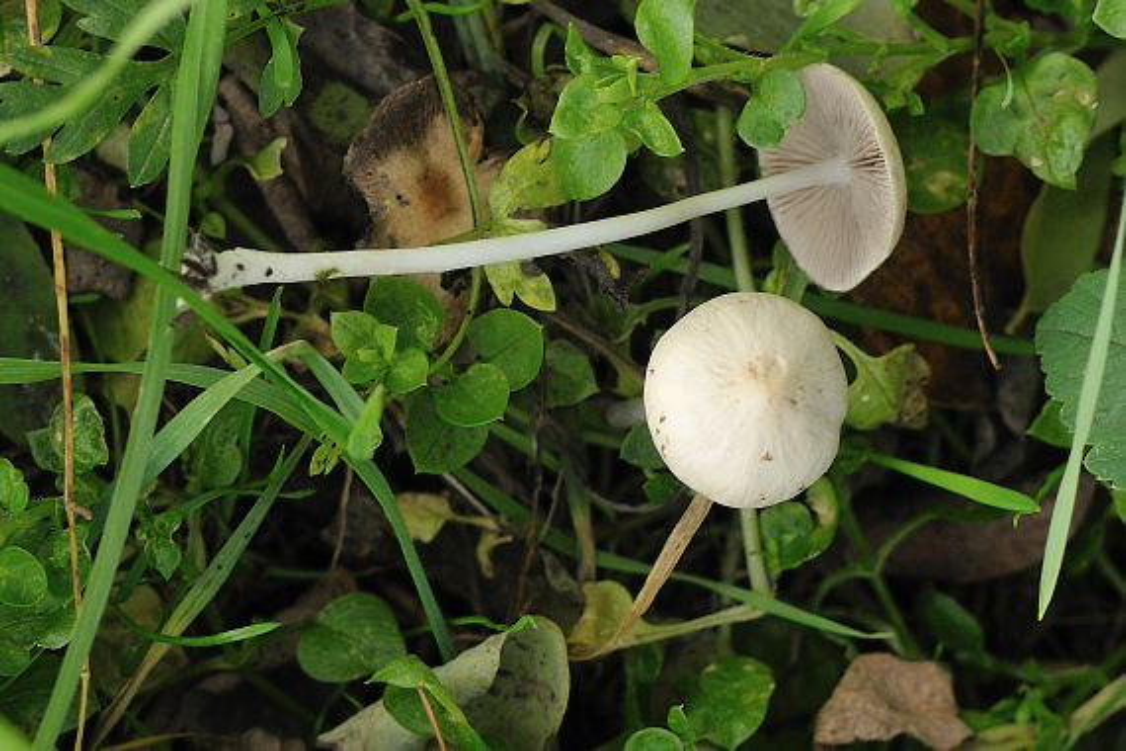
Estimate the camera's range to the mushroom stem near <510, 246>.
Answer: approximately 0.248 metres
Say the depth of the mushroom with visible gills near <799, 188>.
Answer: approximately 0.267 metres
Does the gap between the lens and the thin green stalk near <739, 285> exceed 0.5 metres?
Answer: no
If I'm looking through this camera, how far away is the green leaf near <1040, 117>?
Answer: approximately 0.256 metres
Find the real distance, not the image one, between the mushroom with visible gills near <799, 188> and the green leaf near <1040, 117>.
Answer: approximately 0.037 metres
